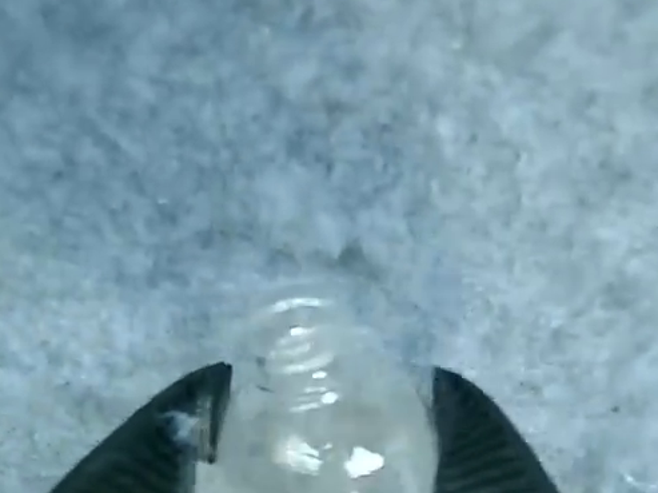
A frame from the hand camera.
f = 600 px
Could you check which is nearer to the camera, the spot at (108, 333) or the spot at (276, 123)?
=> the spot at (276, 123)
the depth at the spot at (178, 181), in inches?
=> 4.4 inches
Can you tell how far the spot at (337, 146) is from the camera, in inches?
=> 4.2 inches
Farther one, the spot at (54, 437) or the spot at (187, 11)?
=> the spot at (54, 437)
